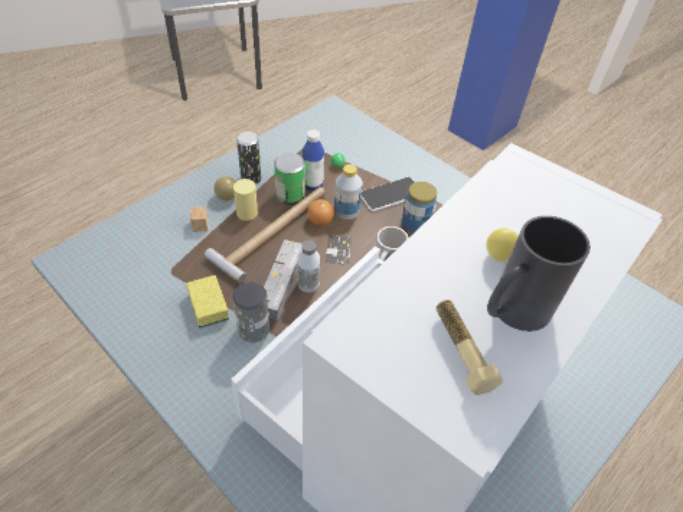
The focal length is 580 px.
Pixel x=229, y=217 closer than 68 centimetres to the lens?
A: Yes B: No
B
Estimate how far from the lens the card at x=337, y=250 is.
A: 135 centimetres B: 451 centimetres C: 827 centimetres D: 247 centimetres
A
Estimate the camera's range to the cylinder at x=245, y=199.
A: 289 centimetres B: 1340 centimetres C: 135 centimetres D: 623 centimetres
C
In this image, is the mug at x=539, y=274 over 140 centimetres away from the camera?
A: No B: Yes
A
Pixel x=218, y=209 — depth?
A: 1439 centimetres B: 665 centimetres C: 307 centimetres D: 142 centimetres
D
